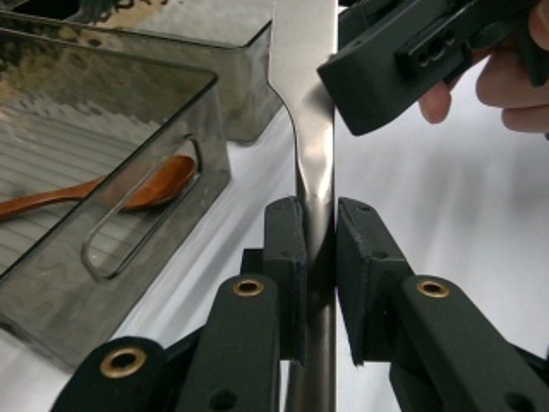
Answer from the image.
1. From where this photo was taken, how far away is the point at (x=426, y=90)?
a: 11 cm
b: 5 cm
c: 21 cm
a: 11 cm
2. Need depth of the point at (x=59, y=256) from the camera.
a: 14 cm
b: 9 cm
a: 14 cm
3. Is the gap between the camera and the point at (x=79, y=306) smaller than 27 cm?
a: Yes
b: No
a: Yes
